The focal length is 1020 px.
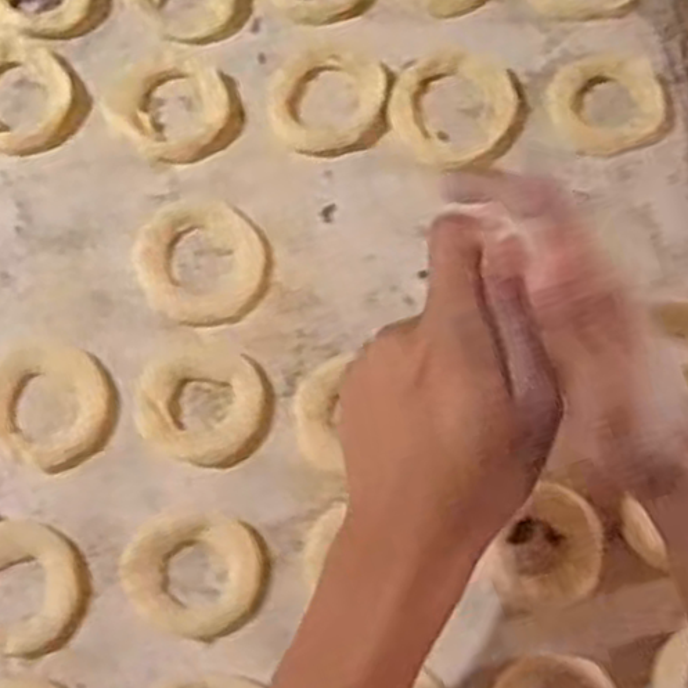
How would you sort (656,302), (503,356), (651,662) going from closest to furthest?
1. (503,356)
2. (651,662)
3. (656,302)

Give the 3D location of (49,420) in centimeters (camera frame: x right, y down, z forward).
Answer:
(-15.5, 4.0, 52.9)

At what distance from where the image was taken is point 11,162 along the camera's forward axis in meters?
0.572

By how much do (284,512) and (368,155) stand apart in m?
0.204

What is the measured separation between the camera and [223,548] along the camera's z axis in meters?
0.502

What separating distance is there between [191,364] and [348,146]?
15.5 centimetres

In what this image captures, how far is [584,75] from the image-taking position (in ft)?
1.959

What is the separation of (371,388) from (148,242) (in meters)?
0.210

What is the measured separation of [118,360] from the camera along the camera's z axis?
0.540 meters

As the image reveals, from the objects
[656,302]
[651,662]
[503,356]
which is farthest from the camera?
[656,302]

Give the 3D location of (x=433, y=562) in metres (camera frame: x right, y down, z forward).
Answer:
(0.032, 0.080, 0.376)

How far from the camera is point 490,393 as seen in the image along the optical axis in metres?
0.369

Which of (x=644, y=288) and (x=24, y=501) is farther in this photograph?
(x=644, y=288)

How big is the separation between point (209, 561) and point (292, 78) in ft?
0.896

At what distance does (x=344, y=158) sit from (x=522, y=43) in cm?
13.2

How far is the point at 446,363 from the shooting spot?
372 millimetres

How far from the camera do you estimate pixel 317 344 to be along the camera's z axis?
0.546 metres

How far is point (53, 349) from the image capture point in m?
0.529

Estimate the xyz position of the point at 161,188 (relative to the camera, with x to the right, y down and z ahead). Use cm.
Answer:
(-10.2, -8.6, 56.6)

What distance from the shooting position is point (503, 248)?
0.380 m

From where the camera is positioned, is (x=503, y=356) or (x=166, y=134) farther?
(x=166, y=134)

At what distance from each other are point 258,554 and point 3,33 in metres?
0.333

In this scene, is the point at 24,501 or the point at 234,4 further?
the point at 234,4
